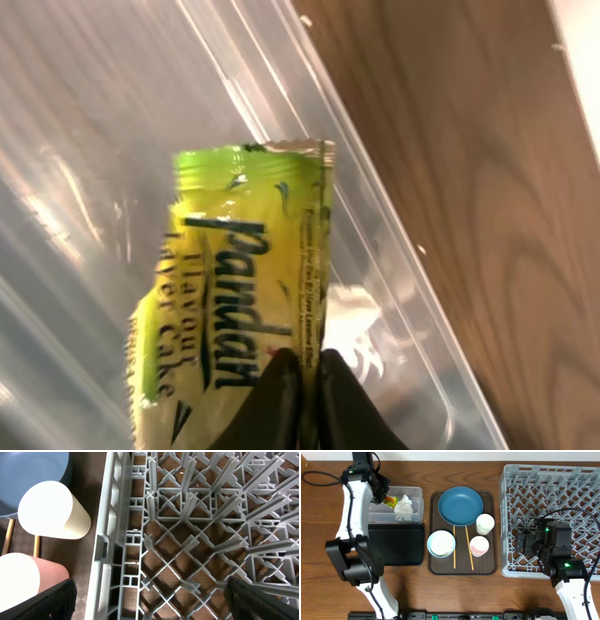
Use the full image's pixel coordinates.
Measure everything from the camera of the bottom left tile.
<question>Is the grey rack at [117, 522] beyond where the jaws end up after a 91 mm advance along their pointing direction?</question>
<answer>yes</answer>
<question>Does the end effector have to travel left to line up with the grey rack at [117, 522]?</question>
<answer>yes</answer>
